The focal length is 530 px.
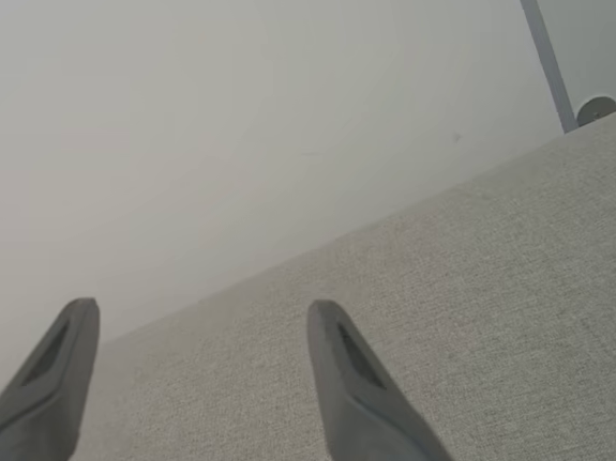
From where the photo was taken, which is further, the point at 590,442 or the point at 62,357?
the point at 590,442

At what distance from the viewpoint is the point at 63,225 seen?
25.45 inches

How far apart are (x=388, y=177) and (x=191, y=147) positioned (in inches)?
9.12

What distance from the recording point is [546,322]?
274 mm

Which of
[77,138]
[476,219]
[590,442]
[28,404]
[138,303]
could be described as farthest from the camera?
[138,303]

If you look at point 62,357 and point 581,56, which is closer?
point 62,357

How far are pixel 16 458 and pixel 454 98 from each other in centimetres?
60.6

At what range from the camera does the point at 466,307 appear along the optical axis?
30.5 centimetres

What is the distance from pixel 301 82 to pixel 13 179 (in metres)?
0.373

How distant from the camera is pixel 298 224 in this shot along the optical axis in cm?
66.5

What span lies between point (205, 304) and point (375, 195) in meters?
0.270

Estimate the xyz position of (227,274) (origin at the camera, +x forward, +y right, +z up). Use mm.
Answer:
(690, -105, -57)

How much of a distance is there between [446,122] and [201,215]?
29.6 centimetres

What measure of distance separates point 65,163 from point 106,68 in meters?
0.128

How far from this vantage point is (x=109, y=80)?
576mm

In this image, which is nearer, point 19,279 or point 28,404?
point 28,404

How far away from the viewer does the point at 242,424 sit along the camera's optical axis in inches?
11.78

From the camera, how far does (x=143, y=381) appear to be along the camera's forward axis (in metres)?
0.394

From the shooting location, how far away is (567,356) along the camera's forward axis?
0.252 metres

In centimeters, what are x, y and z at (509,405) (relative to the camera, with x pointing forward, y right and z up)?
(24.3, 8.5, -7.6)

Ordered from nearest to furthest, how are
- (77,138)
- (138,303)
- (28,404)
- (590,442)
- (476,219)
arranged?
(28,404) → (590,442) → (476,219) → (77,138) → (138,303)

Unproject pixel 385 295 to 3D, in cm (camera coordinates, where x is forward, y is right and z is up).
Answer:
(34.7, 4.7, -4.1)

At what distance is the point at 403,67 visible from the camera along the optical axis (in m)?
0.596
